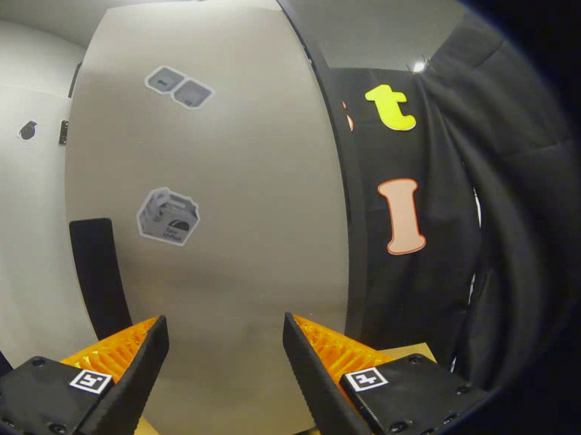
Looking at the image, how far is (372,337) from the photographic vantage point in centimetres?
82.7

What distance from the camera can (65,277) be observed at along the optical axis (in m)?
0.28

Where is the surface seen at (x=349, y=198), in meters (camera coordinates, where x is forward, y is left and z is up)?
(0.211, -0.054, 0.019)

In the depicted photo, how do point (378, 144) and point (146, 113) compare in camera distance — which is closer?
point (146, 113)

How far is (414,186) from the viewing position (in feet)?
2.80

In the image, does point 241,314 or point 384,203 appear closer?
point 241,314

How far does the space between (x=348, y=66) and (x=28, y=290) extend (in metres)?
1.46

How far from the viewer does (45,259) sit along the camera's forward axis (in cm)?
24.6

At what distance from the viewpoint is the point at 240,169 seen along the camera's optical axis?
7.57 inches

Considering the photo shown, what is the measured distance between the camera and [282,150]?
201 mm

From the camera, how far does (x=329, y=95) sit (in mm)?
209

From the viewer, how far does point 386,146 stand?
87.8 centimetres

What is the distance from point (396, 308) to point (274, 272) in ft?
2.78

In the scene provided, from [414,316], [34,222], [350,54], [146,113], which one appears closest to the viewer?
[146,113]

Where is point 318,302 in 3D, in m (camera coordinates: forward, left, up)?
(0.210, -0.029, -0.087)

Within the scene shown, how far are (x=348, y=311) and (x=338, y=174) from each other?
14.5 centimetres

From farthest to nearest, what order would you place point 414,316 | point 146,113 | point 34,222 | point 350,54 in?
point 350,54
point 414,316
point 34,222
point 146,113

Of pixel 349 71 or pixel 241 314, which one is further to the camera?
pixel 349 71

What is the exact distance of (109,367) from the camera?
0.06 metres

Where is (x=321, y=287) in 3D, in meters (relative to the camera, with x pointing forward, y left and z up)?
(0.210, -0.031, -0.071)

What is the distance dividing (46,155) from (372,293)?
1.05 meters

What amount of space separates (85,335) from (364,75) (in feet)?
4.80

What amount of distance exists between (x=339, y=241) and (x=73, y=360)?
0.702ft
